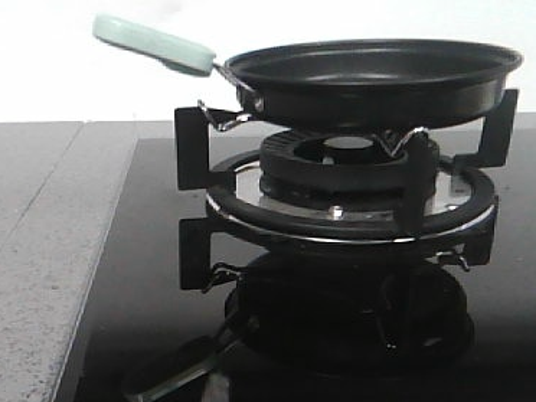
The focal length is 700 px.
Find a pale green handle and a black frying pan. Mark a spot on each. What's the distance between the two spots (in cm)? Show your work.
Pale green handle: pixel (180, 54), depth ≈ 36.6 cm
Black frying pan: pixel (298, 97), depth ≈ 35.9 cm
Gap in the image plane ≈ 6.5 cm
Depth gap = 36.6 - 35.9 = 0.7 cm
Distance = sqrt(gap in the image plane^2 + depth gap^2) = sqrt(6.5^2 + 0.7^2) = 6.5 cm
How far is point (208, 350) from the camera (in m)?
0.289
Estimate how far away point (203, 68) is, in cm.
37.1
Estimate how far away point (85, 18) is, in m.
0.669
